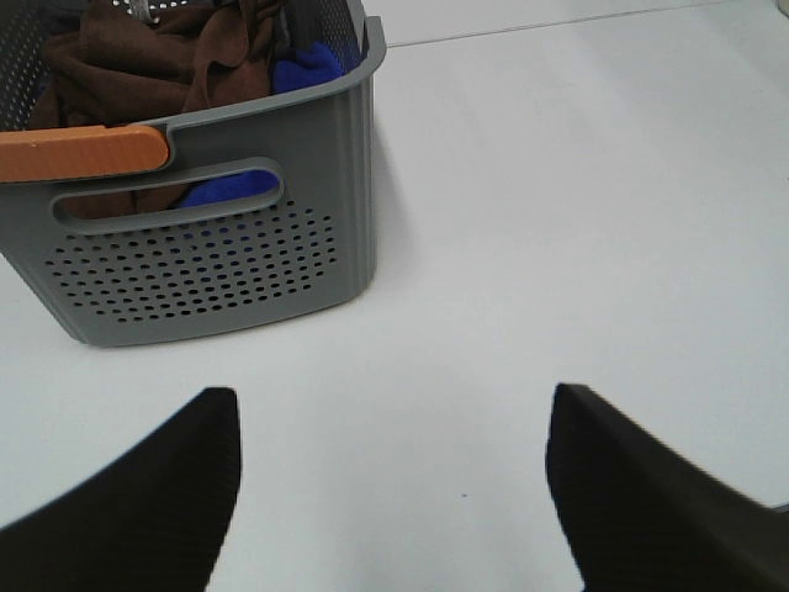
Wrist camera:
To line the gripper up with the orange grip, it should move 14.4 centimetres to the left and 2.0 centimetres up.
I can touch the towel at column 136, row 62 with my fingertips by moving 18.1 centimetres to the left, 5.5 centimetres up and 37.2 centimetres forward.
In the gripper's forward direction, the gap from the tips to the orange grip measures 19.0 centimetres.
